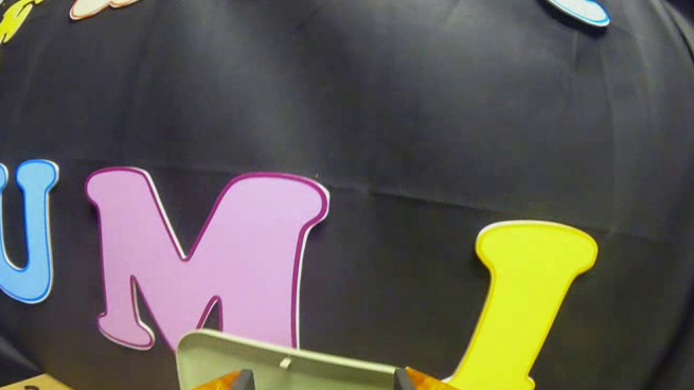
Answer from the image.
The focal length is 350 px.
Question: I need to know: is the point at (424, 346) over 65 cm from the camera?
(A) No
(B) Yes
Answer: A

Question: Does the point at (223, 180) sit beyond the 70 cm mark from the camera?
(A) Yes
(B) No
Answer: B

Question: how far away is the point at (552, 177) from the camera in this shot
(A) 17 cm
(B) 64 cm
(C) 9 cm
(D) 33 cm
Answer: D

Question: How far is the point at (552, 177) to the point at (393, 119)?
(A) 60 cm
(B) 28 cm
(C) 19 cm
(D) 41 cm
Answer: C

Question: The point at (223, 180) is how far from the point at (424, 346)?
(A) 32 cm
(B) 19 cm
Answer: A

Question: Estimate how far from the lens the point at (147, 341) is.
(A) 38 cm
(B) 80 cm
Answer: A

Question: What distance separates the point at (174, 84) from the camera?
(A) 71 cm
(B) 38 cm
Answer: B

